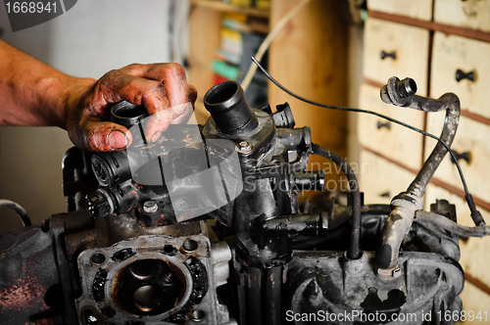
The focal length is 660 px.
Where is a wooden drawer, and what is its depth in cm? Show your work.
Location: (392, 135)
Edges: (360, 93), (420, 165)
Span in the image = √((420 − 360)² + (165 − 93)²) = 94 px
Actual span ≈ 13.5 cm
Distance = focal length × actual span / span in the image = 660 × 13.5 / 94 = 94.8 cm
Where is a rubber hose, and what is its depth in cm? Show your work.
Location: (355, 198)
Edges: (334, 153), (360, 256)
Span in the image = √((360 − 334)² + (256 − 153)²) = 106 px
Actual span ≈ 8.1 cm
Distance = focal length × actual span / span in the image = 660 × 8.1 / 106 = 50.4 cm
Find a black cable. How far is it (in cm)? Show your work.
Location: (385, 117)
Edges: (252, 59), (479, 213)
Span in the image = √((479 − 252)² + (213 − 59)²) = 274 px
Actual span ≈ 22.6 cm
Distance = focal length × actual span / span in the image = 660 × 22.6 / 274 = 54.4 cm
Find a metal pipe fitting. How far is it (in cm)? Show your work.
Location: (425, 172)
Edges: (390, 268), (429, 98)
Span in the image = √((429 − 390)² + (268 − 98)²) = 174 px
Actual span ≈ 13.5 cm
Distance = focal length × actual span / span in the image = 660 × 13.5 / 174 = 51.2 cm
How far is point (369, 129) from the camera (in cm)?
98.6
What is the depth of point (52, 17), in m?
0.993
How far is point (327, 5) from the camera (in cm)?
113.3
